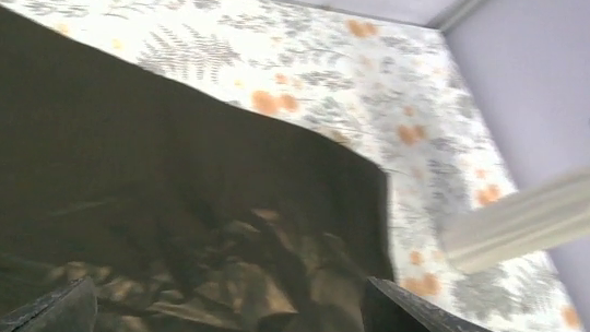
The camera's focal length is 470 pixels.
Lateral shift needed to align the end effector with the black paper at (61,170)?
=> 160 mm left.
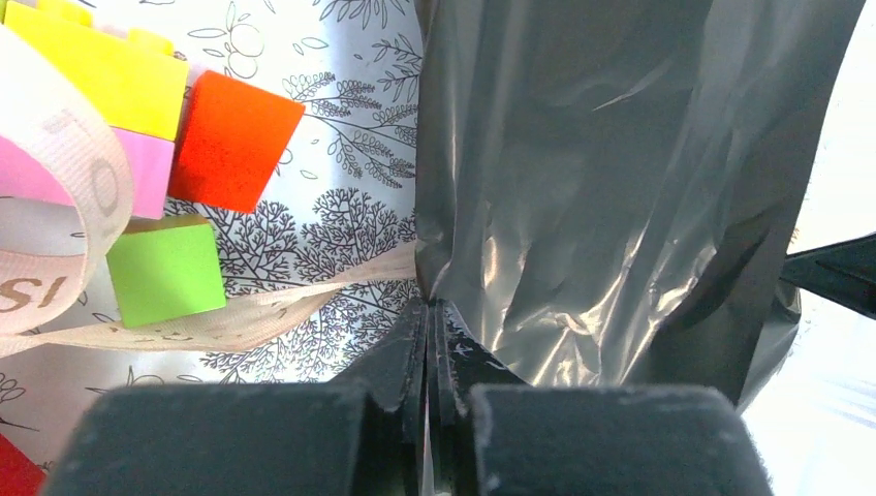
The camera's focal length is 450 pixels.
Lateral shift needed to align the end effector with the cream printed ribbon at (53,124)?
=> 66 mm left.
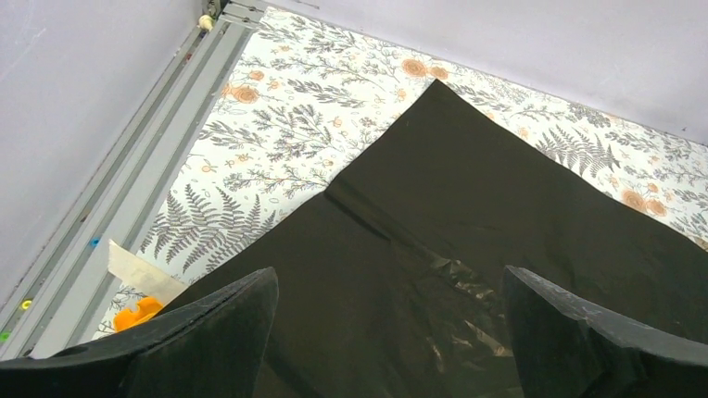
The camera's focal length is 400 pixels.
Lateral shift needed to align the end effector with the black paper at (451,205)?
=> 72 mm right.
